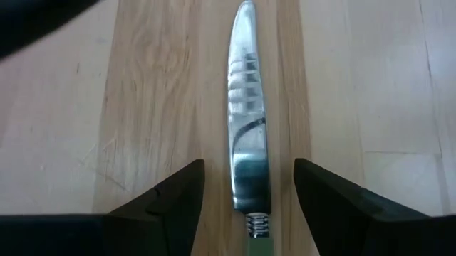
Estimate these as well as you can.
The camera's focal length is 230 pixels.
how far to the slim knife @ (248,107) from gripper tips in each direction
(1) 1 millimeter left, 27 millimeters down and 15 millimeters forward (2) 1 millimeter left, 27 millimeters up and 15 millimeters forward
(2) 1 millimeter left, 27 millimeters up and 15 millimeters forward
